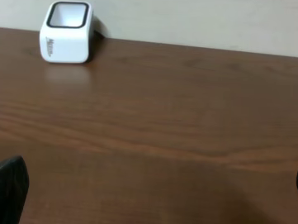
Q: Given the brown desk located at (229, 125) and the white scanner located at (69, 33), return the one farther from the camera. Answer in a sentence.
A: That's the white scanner.
Q: What would you say the width of the white scanner located at (69, 33) is, in centimetres? Tell me briefly.
A: 8.9cm
Q: Tell me how far it is between the white scanner located at (69, 33) and the brown desk located at (229, 125). Answer in centimetres. Answer in a sentence.
A: My estimate is 31.1cm.
